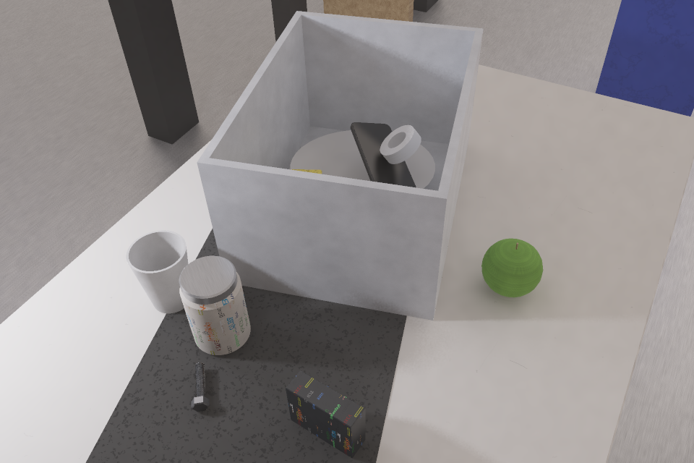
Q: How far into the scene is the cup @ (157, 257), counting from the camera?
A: 89.2 cm.
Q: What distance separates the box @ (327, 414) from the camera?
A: That's 70.0 cm.
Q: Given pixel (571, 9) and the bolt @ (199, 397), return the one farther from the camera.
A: I think pixel (571, 9).
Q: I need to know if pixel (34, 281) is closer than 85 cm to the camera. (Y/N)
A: N
